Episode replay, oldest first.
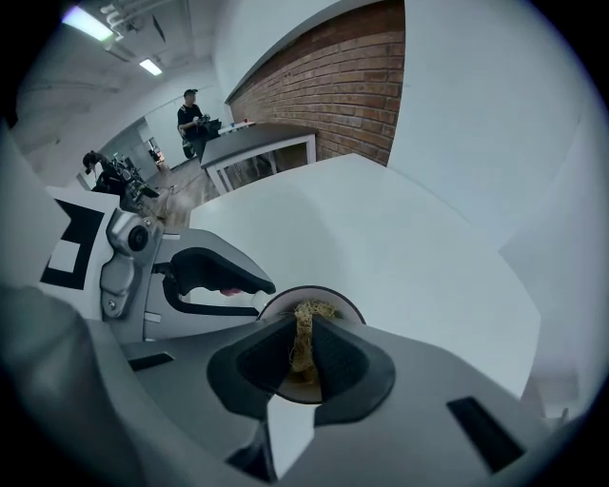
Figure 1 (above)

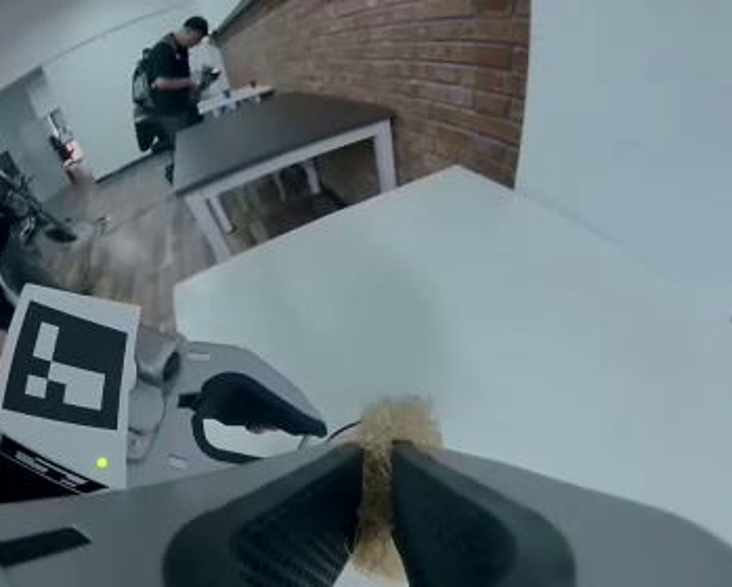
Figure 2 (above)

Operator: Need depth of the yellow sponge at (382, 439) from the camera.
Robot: Somewhere near 0.114 m.
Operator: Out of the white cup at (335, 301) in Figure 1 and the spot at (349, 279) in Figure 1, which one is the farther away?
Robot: Looks like the spot at (349, 279) in Figure 1.
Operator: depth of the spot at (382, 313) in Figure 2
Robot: The spot at (382, 313) in Figure 2 sits about 0.384 m away.
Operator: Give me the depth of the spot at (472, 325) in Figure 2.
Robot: About 0.348 m from the camera.
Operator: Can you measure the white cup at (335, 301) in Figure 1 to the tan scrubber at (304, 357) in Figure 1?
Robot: Roughly 0.053 m.
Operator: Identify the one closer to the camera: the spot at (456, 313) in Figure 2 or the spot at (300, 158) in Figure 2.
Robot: That's the spot at (456, 313) in Figure 2.
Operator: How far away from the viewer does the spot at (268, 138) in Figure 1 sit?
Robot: I'd estimate 0.813 m.
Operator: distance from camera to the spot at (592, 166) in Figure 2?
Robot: Maybe 0.377 m.
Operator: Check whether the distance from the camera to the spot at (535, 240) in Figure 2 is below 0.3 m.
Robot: no
